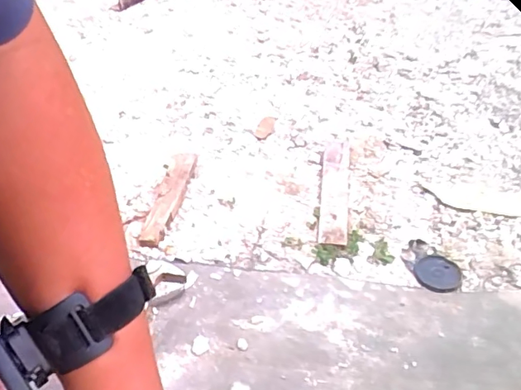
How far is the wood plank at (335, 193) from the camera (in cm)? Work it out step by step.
Opposite edges: (337, 141), (332, 245)
Real size ≈ 15.8 cm
Size in pixels = √((337 - 332)² + (245 - 141)²) = 104 px
Focal length ≈ 510 px
Depth = focal length · real size / size in pixels = 510 · 15.8 / 104 = 77.5 cm
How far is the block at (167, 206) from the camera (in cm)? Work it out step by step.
Opposite edges: (189, 153), (148, 247)
Real size ≈ 15.4 cm
Size in pixels = √((189 - 148)² + (247 - 153)²) = 103 px
Depth = focal length · real size / size in pixels = 510 · 15.4 / 103 = 76.3 cm
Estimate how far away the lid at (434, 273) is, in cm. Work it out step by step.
Opposite edges: (413, 273), (462, 273)
Real size ≈ 6.2 cm
Size in pixels = 462 - 413 = 49 px
Depth = focal length · real size / size in pixels = 510 · 6.2 / 49 = 64.5 cm
